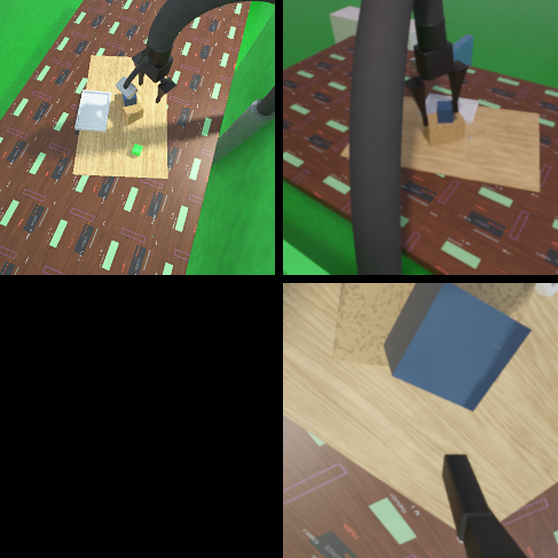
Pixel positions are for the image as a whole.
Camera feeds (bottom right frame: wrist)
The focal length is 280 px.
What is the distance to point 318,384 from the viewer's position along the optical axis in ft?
0.692

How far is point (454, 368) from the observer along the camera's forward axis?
0.112 meters

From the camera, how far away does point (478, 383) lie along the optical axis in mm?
119

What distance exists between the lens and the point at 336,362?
0.670ft

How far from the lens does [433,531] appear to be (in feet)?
1.111

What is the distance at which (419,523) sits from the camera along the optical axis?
0.327 m

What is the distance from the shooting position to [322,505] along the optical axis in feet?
0.935

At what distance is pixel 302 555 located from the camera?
320 mm

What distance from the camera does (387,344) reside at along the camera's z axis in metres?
0.132
